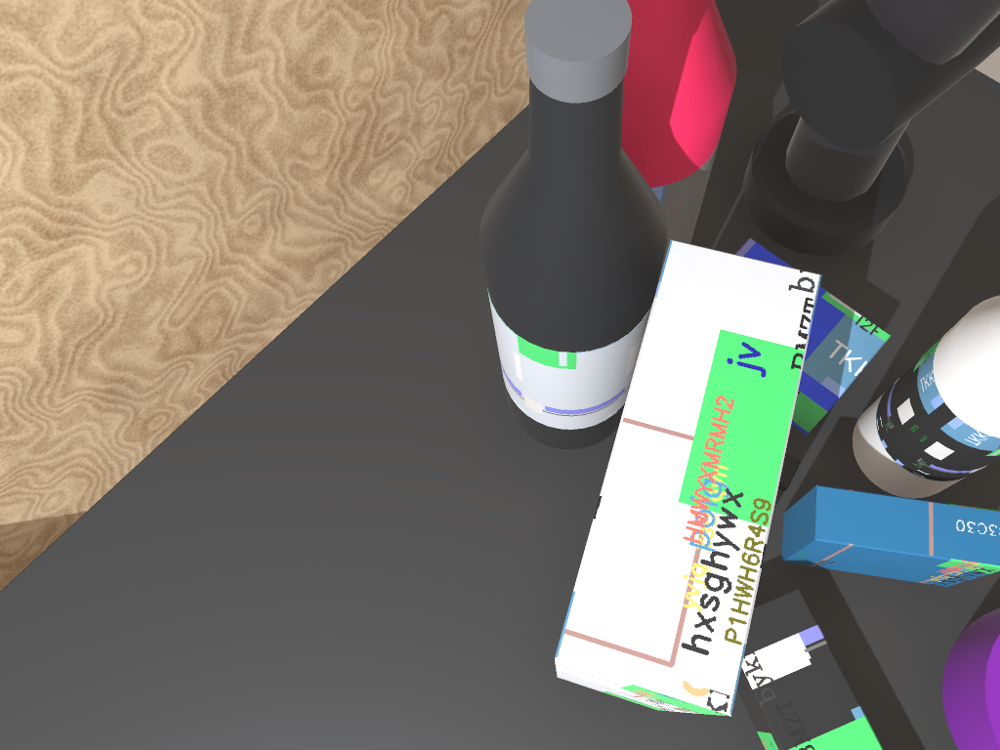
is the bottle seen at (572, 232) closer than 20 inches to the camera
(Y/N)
Y

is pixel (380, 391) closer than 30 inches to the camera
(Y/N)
Y

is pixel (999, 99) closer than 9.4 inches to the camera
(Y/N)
N

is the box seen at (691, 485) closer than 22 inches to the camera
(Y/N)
Y

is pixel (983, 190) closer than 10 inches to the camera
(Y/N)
N

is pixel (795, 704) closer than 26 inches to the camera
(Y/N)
Y

